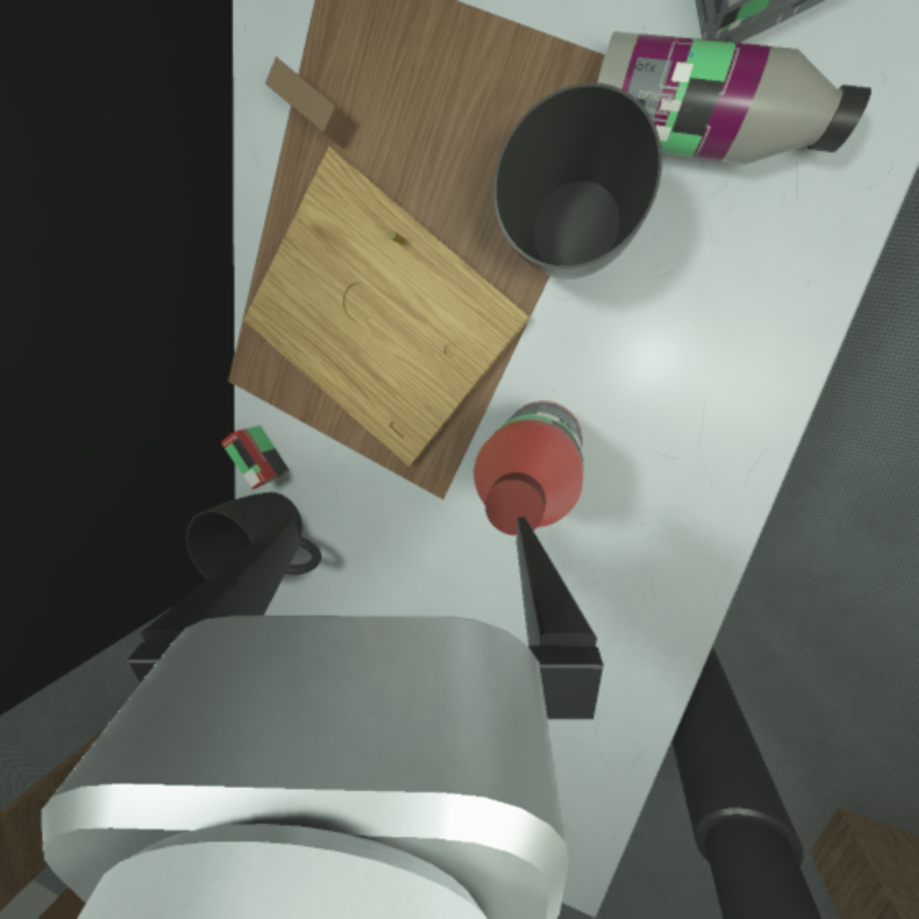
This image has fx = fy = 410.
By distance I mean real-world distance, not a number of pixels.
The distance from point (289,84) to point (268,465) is 323 mm.
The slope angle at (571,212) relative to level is 0 deg.
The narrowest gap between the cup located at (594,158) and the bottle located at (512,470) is 89 mm.
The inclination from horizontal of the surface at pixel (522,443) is 59 deg.
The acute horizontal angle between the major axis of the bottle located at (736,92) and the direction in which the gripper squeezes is 15 deg.
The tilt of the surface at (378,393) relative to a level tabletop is 0 deg.
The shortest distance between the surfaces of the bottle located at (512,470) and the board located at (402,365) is 42 mm.
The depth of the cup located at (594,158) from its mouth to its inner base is 96 mm.
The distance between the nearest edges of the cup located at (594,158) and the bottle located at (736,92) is 9 mm.
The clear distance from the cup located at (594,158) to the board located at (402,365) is 32 mm.
